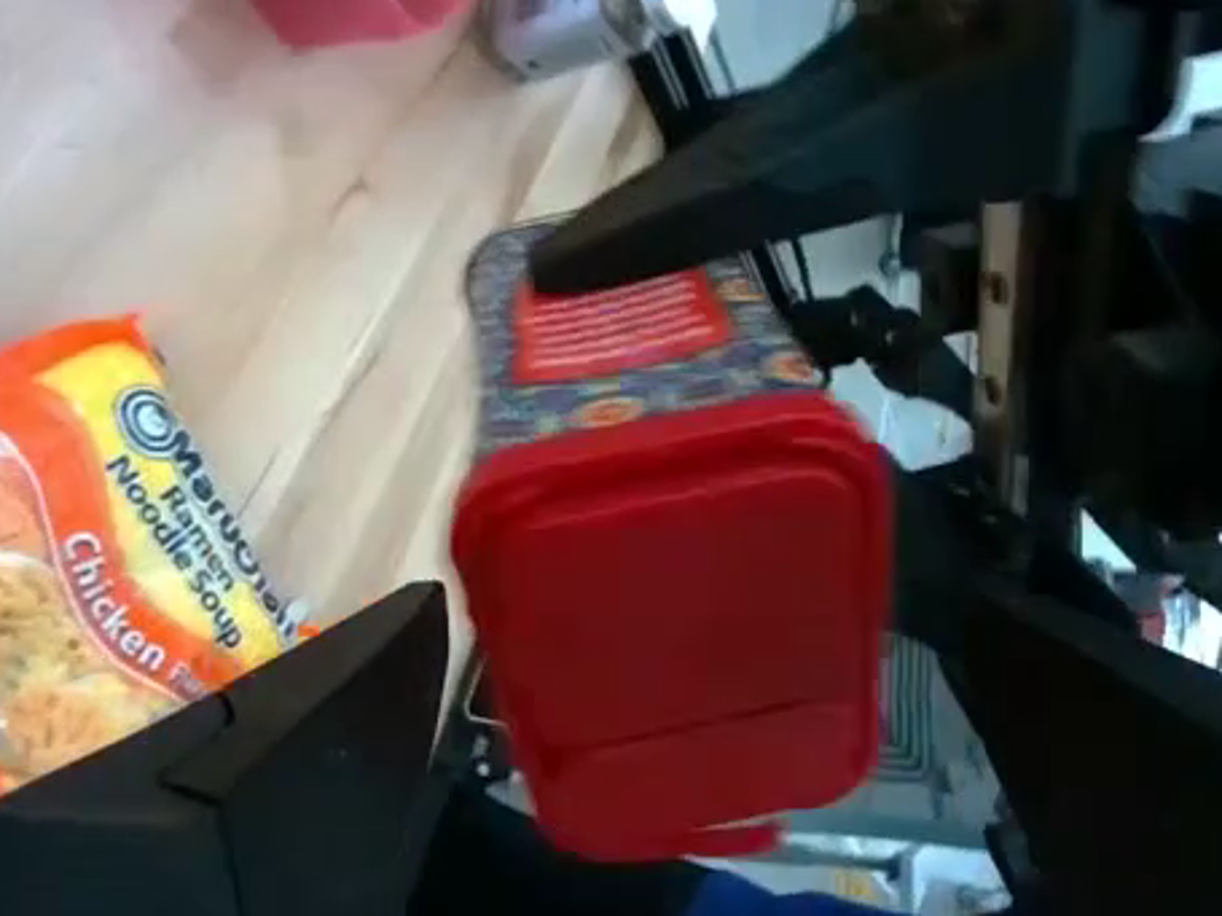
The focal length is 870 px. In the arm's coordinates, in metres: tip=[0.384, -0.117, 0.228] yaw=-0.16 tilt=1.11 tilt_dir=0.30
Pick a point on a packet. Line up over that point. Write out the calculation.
Packet: pixel (9, 557)
Going straight down, the gripper lands at: (708, 613)
Gap right in the picture ~ 0.018 m (measured parallel to the ground, though from here the point appears left of the landing spot)
Gap up in the picture ~ 0.002 m
Picture right, in the arm's axes = (cos(yaw), sin(yaw)) = (cos(-0.16), sin(-0.16)) = (0.987, -0.159)
Picture up, in the arm's axes = (-sin(yaw), cos(yaw)) = (0.159, 0.987)
Move = gap right * picture right + gap up * picture up = 0.018 * (0.987, -0.159) + 0.002 * (0.159, 0.987) = (0.018, -0.001) m
Target = tip + move = (0.384, -0.117) + (0.018, -0.001) = (0.402, -0.118) m
Length of the move = sqrt(0.018**2 + (-0.001)**2) = 0.018 m
Lined up already (within 0.02 m)? 0.018 < 0.02, so yes
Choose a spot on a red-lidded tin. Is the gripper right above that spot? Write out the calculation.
Red-lidded tin: pixel (670, 525)
Going straight down, the gripper lands at: (708, 613)
Gap right in the picture ~ -0.016 m
Gap up in the picture ~ 0.012 m
Picture right, in the arm's axes = (cos(yaw), sin(yaw)) = (cos(-0.16), sin(-0.16)) = (0.987, -0.159)
Picture up, in the arm's axes = (-sin(yaw), cos(yaw)) = (0.159, 0.987)
Move = gap right * picture right + gap up * picture up = -0.016 * (0.987, -0.159) + 0.012 * (0.159, 0.987) = (-0.014, 0.014) m
Target = tip + move = (0.384, -0.117) + (-0.014, 0.014) = (0.370, -0.103) m
Length of the move = sqrt((-0.014)**2 + 0.014**2) = 0.01980 m
Lined up (within 0.02 m)? 0.01980 < 0.02, so yes
